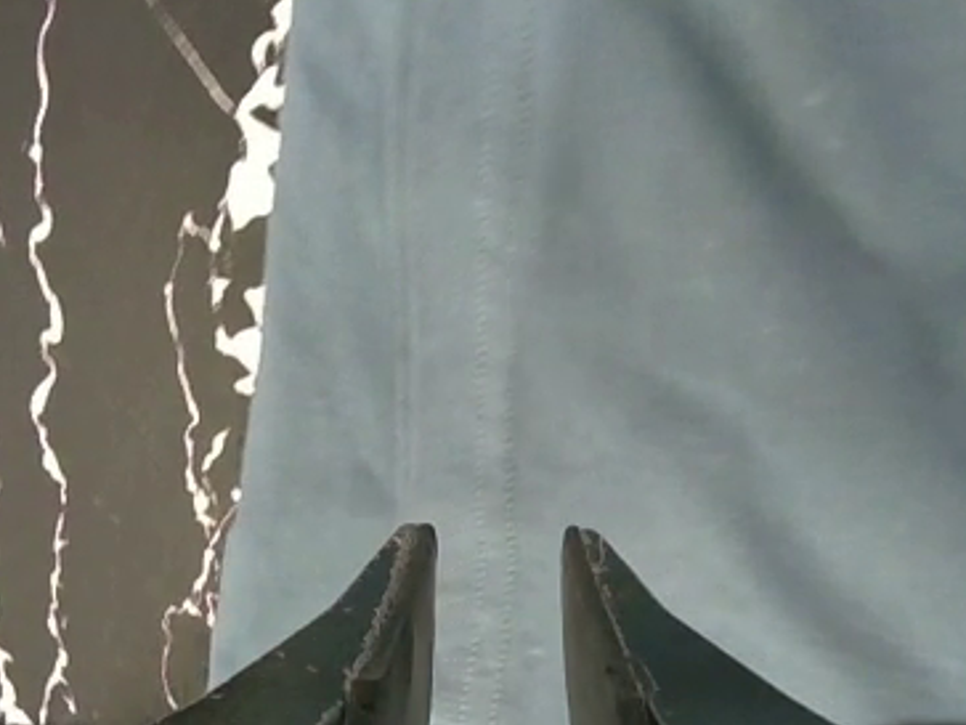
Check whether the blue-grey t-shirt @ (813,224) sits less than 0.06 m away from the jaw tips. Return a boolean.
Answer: false
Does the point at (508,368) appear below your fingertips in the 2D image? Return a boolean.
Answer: false
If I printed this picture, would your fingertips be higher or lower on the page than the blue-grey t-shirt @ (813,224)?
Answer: lower
